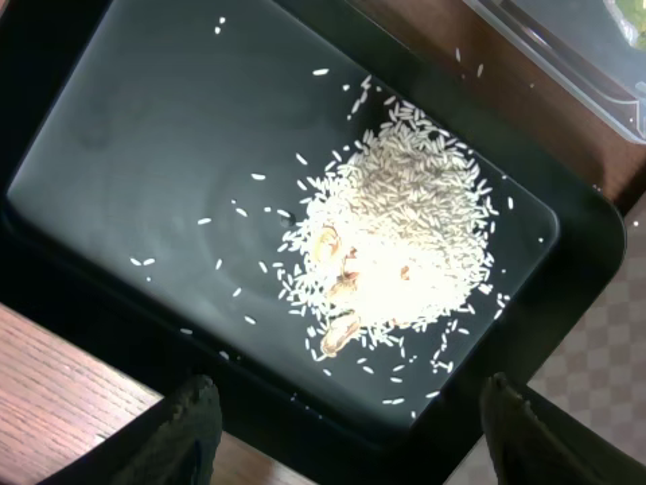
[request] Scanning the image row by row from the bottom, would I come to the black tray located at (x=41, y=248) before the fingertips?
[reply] no
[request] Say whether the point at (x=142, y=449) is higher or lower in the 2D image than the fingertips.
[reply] lower
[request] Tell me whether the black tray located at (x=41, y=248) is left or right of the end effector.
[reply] left
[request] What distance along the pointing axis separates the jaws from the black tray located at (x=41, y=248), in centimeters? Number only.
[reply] 12.7
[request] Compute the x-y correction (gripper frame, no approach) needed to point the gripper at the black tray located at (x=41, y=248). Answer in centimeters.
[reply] 15.7 left / 2.8 down
